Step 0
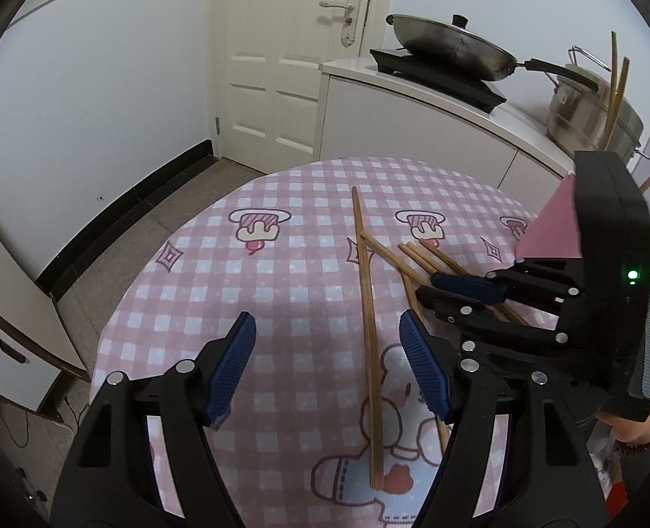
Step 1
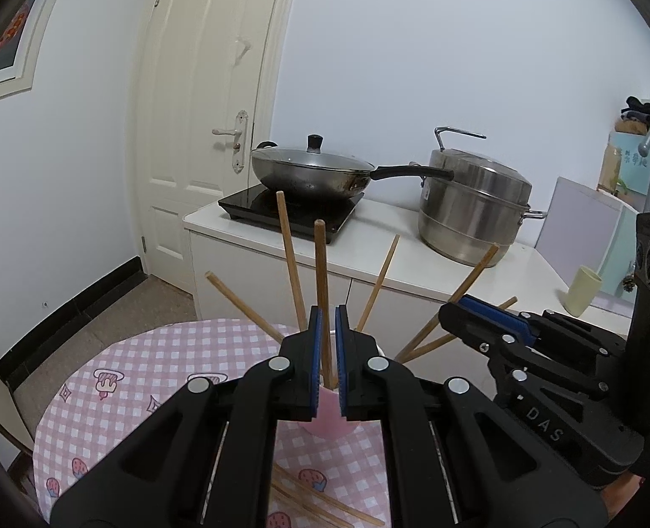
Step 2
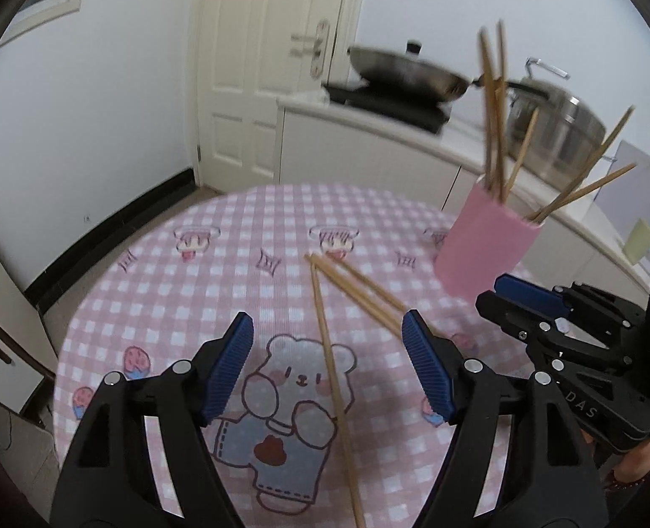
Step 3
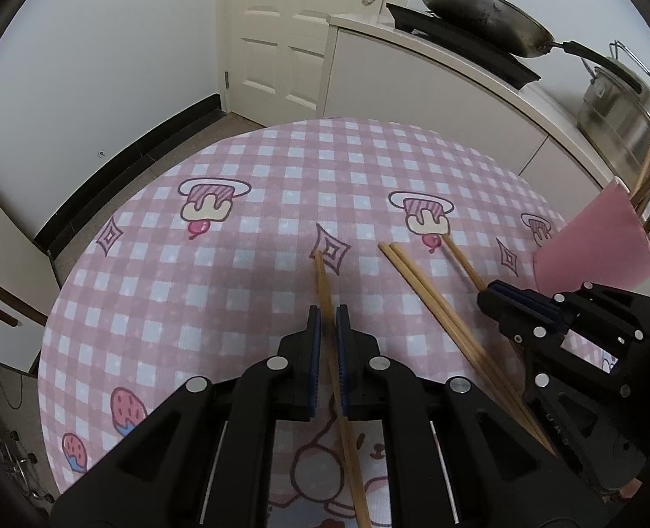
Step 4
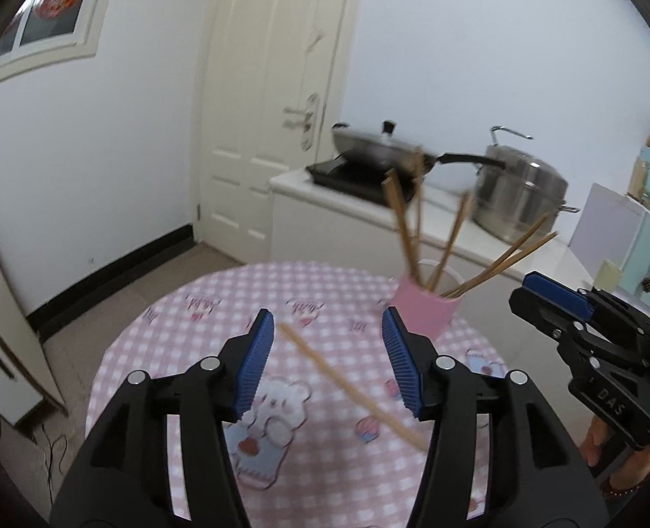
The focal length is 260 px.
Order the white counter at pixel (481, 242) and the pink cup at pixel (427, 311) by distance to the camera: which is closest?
the pink cup
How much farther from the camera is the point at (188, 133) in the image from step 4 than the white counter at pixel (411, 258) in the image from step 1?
785 millimetres
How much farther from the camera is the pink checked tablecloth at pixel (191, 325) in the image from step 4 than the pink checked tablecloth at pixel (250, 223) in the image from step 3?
153 millimetres
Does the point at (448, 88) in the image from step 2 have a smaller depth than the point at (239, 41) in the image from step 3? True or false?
true
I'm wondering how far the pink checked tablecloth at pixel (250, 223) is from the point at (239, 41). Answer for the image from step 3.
1335 millimetres
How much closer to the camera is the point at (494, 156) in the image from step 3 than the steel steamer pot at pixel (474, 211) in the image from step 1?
150 millimetres
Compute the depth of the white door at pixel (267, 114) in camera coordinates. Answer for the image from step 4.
1056 millimetres
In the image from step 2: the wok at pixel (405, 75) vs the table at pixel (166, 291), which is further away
the wok
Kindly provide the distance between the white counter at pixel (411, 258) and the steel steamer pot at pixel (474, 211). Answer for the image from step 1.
170 millimetres
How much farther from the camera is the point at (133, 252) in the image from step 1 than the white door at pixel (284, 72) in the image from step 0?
492 millimetres
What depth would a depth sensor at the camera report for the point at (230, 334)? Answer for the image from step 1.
363 millimetres
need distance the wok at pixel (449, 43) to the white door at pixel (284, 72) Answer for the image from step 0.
806 millimetres
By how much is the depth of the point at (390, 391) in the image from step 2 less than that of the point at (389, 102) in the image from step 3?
193 millimetres
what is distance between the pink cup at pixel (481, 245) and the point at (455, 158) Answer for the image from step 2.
272 millimetres
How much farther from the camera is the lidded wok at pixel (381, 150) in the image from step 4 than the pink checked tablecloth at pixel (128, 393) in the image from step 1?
346 millimetres
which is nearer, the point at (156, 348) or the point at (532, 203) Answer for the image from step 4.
the point at (156, 348)
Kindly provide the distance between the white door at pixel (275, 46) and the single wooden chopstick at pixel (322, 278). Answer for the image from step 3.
1197 millimetres
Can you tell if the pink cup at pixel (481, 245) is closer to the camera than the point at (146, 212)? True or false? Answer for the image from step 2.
true
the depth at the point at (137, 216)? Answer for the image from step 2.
1226 millimetres
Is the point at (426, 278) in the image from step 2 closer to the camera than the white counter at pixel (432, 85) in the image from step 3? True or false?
true
